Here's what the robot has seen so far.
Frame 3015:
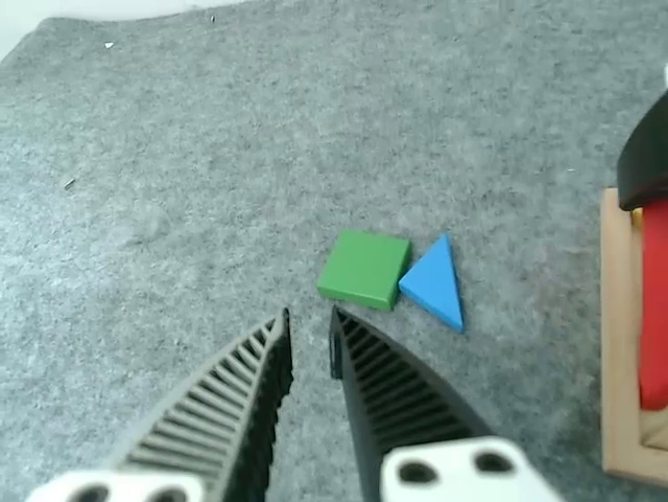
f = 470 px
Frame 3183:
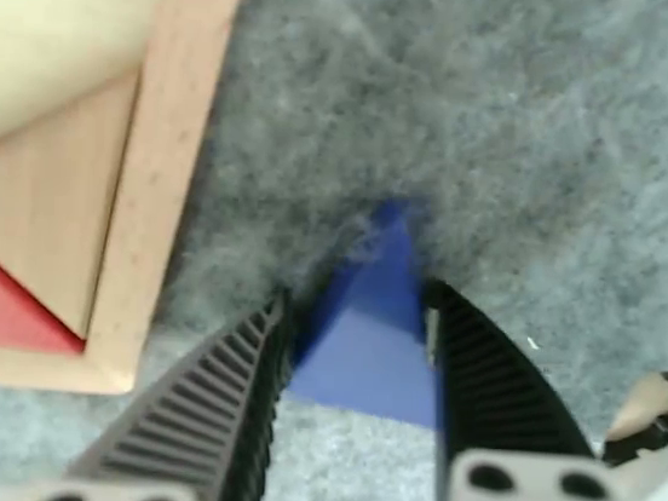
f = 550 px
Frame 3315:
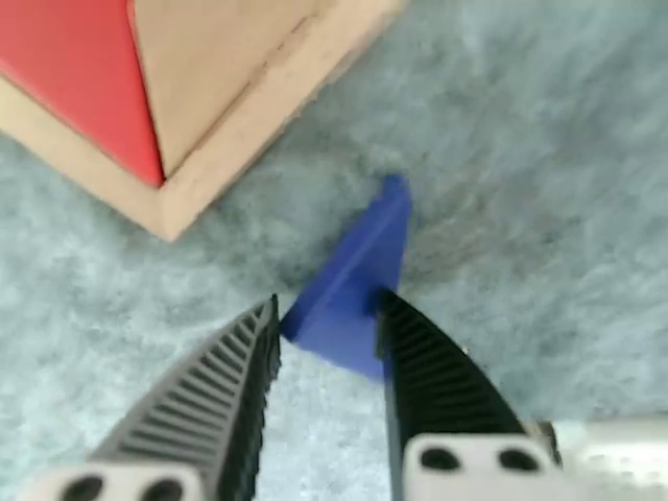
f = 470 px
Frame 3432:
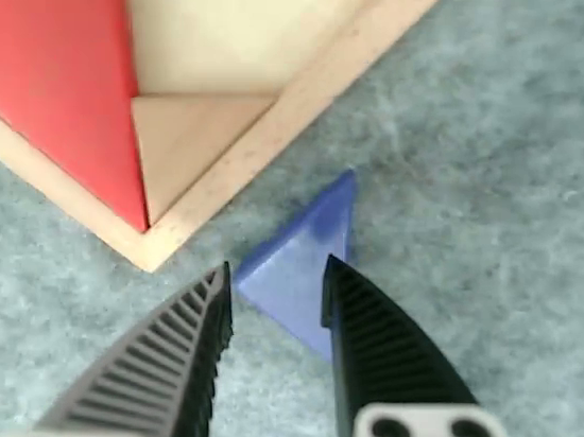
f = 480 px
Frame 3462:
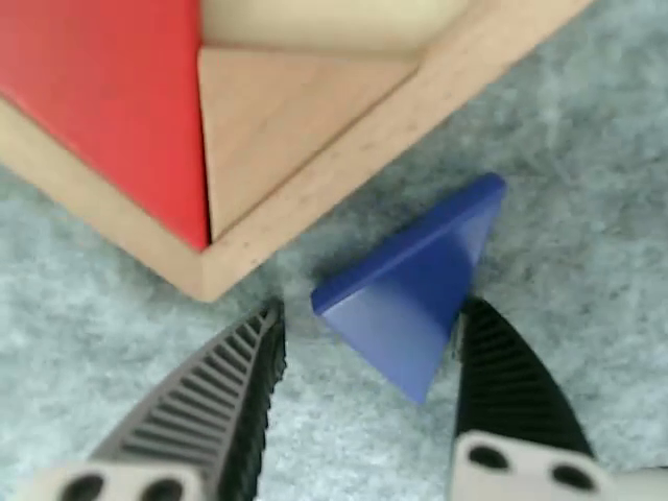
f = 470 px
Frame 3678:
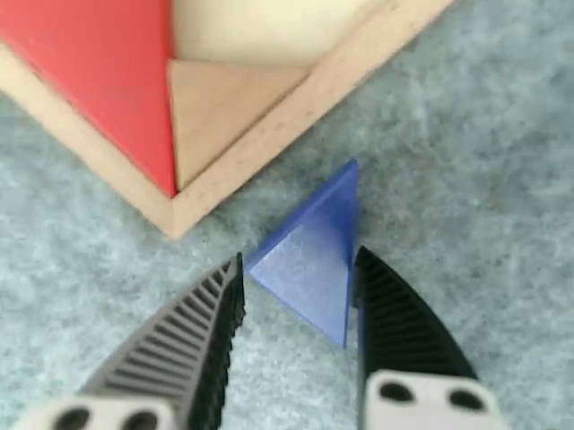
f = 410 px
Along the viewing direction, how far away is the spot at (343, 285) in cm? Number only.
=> 12.3
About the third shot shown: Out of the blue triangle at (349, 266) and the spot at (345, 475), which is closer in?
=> blue triangle at (349, 266)
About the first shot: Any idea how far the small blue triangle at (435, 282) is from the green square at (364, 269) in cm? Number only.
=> 2.9
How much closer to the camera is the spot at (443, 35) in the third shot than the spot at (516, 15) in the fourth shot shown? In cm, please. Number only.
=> 2.0
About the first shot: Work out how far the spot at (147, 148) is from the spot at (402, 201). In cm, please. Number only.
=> 14.5
